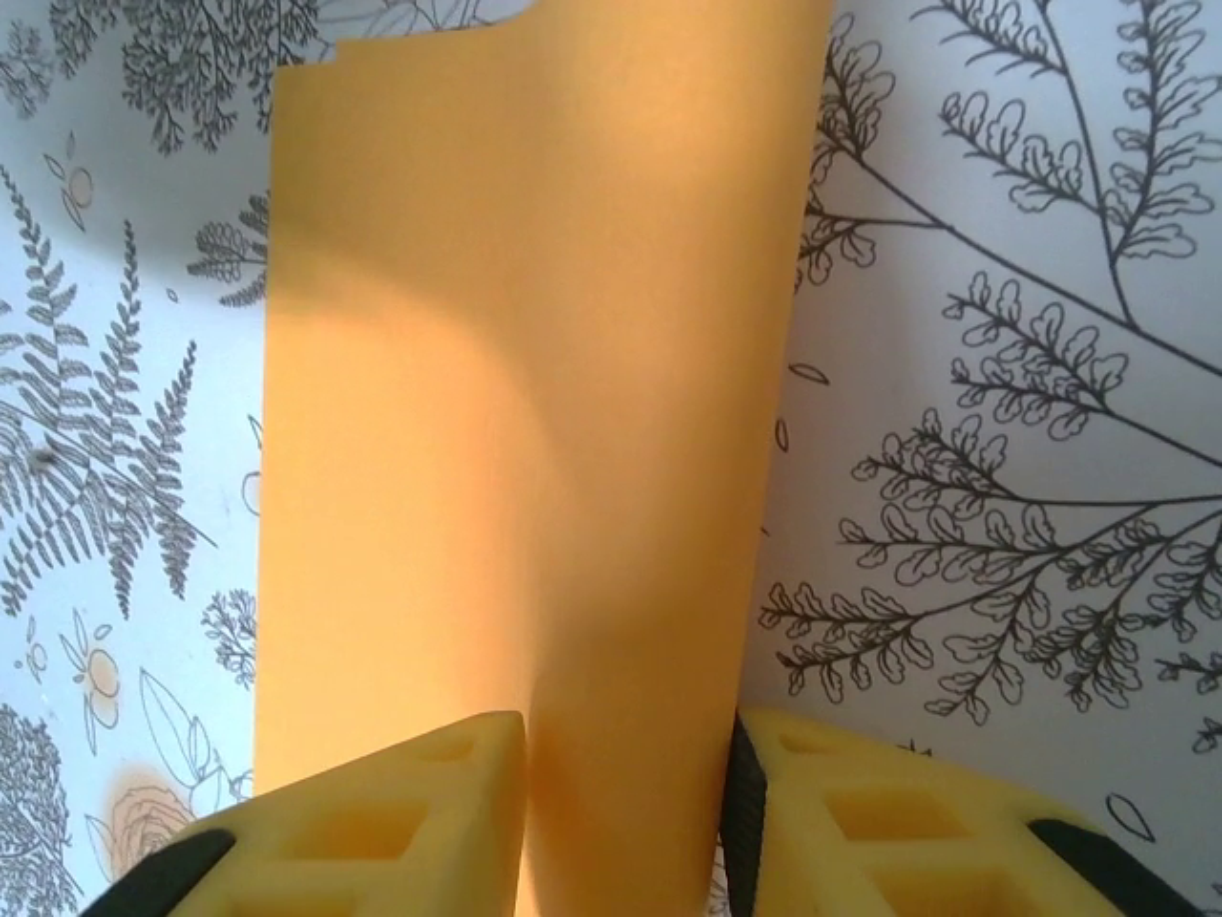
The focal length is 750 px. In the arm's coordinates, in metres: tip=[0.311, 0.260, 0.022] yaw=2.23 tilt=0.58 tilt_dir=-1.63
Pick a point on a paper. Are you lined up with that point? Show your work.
Paper: pixel (497, 383)
Spot straight below the gripper: (626, 742)
Offset right in the picture ≈ -0.019 m
Offset up in the picture ≈ 0.045 m
Picture right, in the arm's axes = (cos(yaw), sin(yaw)) = (cos(2.23), sin(2.23)) = (-0.612, 0.790)
Picture up, in the arm's axes = (-sin(yaw), cos(yaw)) = (-0.790, -0.612)
Move = offset right × picture right + offset up × picture up = -0.019 × (-0.612, 0.790) + 0.045 × (-0.790, -0.612) = (-0.024, -0.043) m
New position = tip + move = (0.311, 0.260) + (-0.024, -0.043) = (0.287, 0.217) m
Length of the move = √((-0.024)² + (-0.043)²) = 0.049 m
Lined up (within 0.02 m)? 0.049 ≥ 0.02, so no
